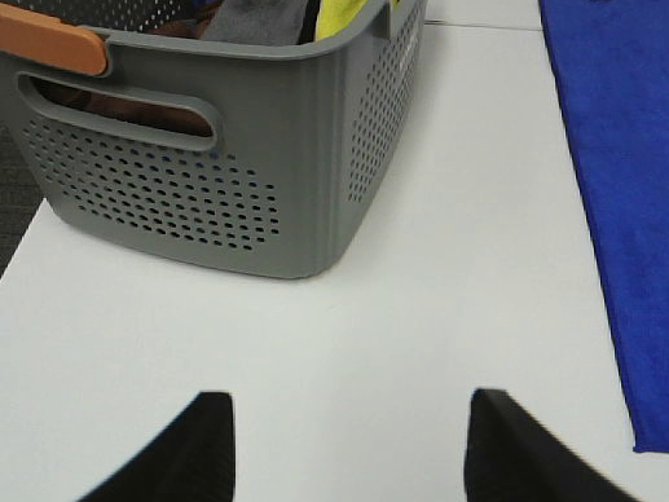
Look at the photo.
Distance from the claw tips to the orange handle at x=23, y=35 is estimated at 12.1 inches.
